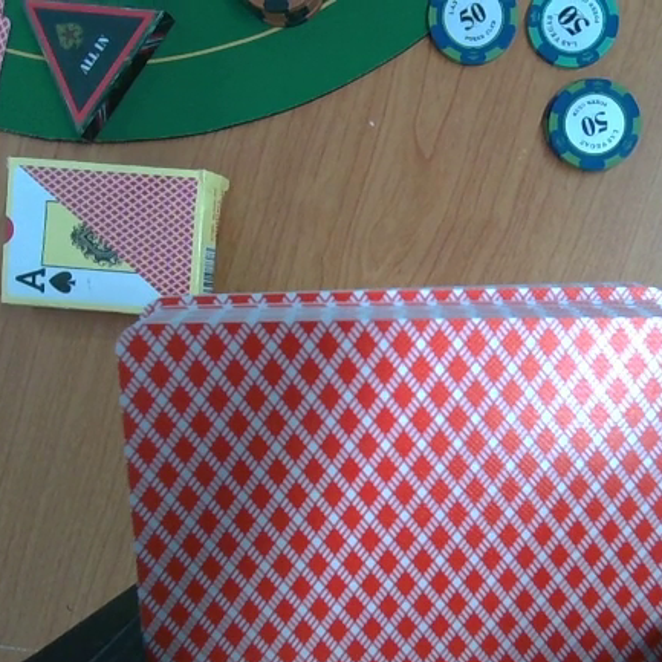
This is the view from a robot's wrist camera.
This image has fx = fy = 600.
For the yellow card box at pixel column 106, row 237 to end up at the blue chip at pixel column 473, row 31, does it shift right or left?
Answer: right
Is the yellow card box at pixel column 106, row 237 over 0.1m across? Return a boolean.
Answer: false
Which direction on screen, down or up, brings the yellow card box at pixel column 106, row 237 to the blue chip?
Answer: up
